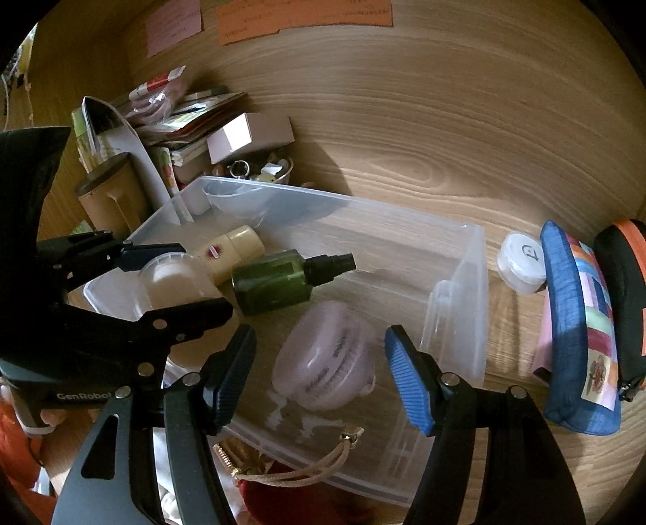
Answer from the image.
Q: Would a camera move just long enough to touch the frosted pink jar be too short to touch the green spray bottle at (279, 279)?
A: yes
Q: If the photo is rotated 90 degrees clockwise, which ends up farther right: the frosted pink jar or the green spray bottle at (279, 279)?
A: the green spray bottle
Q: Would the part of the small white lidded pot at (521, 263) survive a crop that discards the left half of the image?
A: yes
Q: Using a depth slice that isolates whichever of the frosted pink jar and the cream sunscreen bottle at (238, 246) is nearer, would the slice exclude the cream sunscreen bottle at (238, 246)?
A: yes
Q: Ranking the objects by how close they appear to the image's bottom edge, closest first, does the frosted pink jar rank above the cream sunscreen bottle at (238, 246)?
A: yes
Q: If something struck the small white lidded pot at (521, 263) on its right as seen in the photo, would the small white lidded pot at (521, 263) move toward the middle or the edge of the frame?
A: the middle
